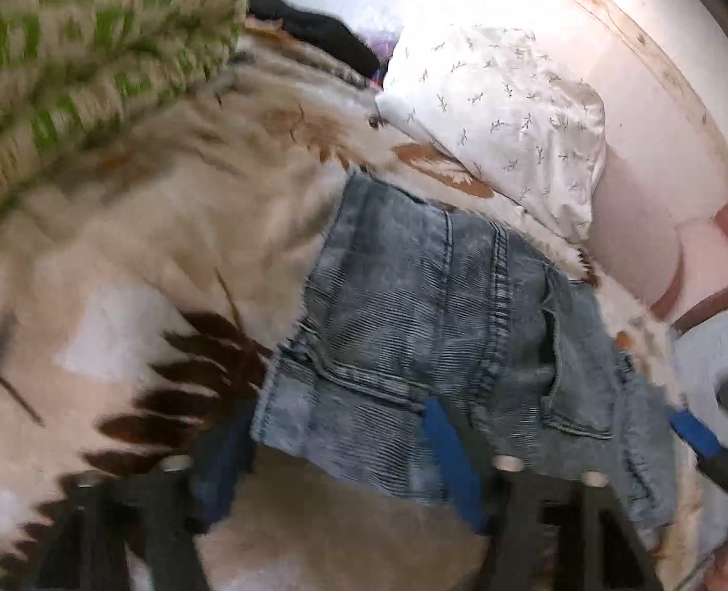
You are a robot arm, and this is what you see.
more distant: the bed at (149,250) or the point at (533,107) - the point at (533,107)
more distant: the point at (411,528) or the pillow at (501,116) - the pillow at (501,116)
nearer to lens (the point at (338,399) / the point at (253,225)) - the point at (338,399)
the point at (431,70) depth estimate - 0.331 m
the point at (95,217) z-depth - 0.101 m
